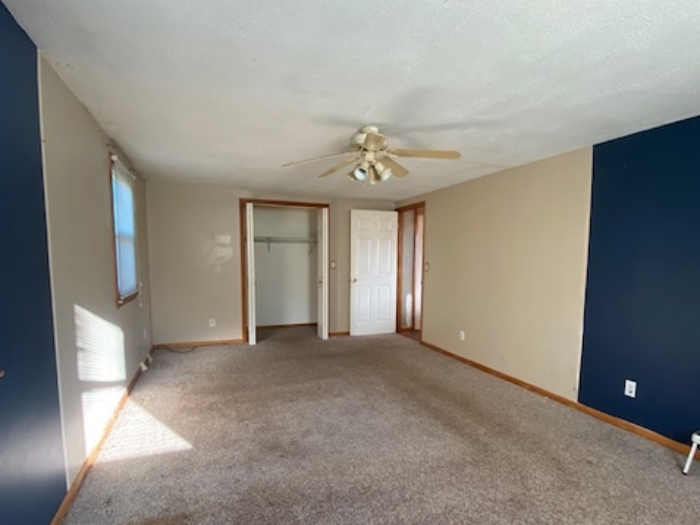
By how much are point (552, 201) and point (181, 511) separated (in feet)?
12.0

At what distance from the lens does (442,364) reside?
4.52 m

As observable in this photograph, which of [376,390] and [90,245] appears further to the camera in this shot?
[376,390]

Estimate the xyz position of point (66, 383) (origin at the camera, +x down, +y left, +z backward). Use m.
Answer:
(0.65, 1.50, -2.02)

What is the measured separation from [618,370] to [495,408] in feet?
3.26

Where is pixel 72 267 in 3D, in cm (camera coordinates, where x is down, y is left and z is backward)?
(4, 156, -220)

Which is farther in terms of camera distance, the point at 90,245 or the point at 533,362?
the point at 533,362

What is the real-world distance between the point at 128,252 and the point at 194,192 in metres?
1.71

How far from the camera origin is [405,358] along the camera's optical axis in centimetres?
476

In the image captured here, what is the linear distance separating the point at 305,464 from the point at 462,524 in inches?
38.9

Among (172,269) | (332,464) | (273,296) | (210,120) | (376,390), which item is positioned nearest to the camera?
(332,464)

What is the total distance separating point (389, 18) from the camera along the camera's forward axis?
5.15 ft

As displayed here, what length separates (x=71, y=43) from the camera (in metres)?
1.83

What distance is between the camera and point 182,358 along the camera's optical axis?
4.70 metres

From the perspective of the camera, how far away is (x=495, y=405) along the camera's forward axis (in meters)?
3.25

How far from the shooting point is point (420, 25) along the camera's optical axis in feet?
5.28

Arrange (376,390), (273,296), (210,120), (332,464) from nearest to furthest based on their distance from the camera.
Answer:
(332,464)
(210,120)
(376,390)
(273,296)

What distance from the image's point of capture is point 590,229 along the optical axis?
3.17 meters

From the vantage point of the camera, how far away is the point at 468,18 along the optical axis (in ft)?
5.11

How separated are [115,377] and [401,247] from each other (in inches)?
174

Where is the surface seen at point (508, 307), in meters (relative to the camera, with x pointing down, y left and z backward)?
(0.49, -1.67, -3.97)

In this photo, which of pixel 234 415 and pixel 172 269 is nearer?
pixel 234 415

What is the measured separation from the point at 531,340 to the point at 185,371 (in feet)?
12.0
